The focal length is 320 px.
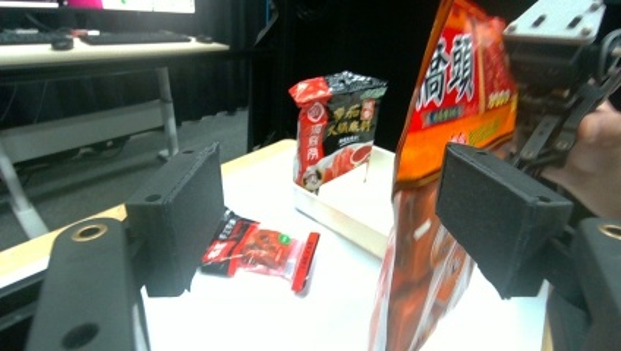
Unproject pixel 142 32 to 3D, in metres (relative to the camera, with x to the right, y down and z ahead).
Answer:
(-0.858, -0.734, 1.625)

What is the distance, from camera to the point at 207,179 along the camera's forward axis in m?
0.096

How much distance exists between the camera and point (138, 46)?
1.291 m

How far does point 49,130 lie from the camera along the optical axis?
4.630 ft

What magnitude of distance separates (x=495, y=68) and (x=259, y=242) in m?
0.318

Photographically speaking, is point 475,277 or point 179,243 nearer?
point 179,243

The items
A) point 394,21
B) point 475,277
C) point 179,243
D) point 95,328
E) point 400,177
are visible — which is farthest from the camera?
point 394,21

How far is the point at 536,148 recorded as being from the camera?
0.733 ft

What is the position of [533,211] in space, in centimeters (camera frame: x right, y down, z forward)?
(4.8, 0.8, 6.8)

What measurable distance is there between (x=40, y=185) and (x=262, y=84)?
128.0cm

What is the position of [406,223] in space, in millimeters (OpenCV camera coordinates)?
(52, 26, 168)

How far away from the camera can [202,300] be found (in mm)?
350

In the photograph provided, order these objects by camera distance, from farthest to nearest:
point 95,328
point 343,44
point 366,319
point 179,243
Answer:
point 343,44
point 366,319
point 179,243
point 95,328

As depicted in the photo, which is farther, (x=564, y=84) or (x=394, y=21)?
(x=394, y=21)

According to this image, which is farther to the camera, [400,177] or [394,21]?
[394,21]

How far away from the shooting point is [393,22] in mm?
1185

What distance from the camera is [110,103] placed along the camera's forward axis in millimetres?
1954

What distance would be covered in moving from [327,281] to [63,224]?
59.18 inches

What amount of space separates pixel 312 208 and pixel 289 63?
1.155 m

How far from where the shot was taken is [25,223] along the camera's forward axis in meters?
1.353

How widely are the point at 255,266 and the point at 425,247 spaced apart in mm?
252

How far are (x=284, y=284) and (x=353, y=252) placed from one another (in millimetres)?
111

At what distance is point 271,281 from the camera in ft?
1.253
